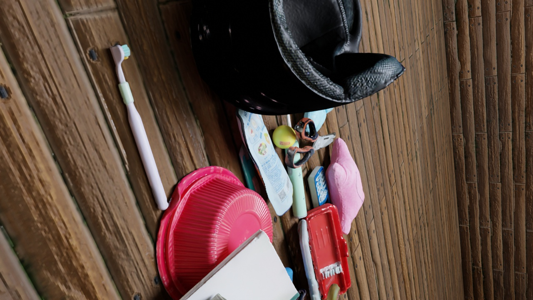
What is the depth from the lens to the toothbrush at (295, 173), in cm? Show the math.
Edges: (287, 115), (300, 218)
True size across the view ≈ 18.8 cm
Size in the image = √((300 - 287)² + (218 - 115)²) = 104 px
Focal length ≈ 380 px
Depth = focal length · true size / size in the image = 380 · 18.8 / 104 = 68.7 cm
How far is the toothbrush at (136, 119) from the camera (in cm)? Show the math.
Edges: (117, 44), (159, 209)
True size across the view ≈ 18.8 cm
Size in the image = √((159 - 117)² + (209 - 44)²) = 170 px
Depth = focal length · true size / size in the image = 380 · 18.8 / 170 = 42.0 cm
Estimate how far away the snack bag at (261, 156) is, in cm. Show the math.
Edges: (240, 109), (286, 212)
True size across the view ≈ 17.4 cm
Size in the image = √((286 - 240)² + (212 - 109)²) = 113 px
Depth = focal length · true size / size in the image = 380 · 17.4 / 113 = 58.5 cm
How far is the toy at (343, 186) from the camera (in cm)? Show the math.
Edges: (332, 145), (350, 229)
True size across the view ≈ 18.7 cm
Size in the image = √((350 - 332)² + (229 - 145)²) = 86 px
Depth = focal length · true size / size in the image = 380 · 18.7 / 86 = 82.6 cm
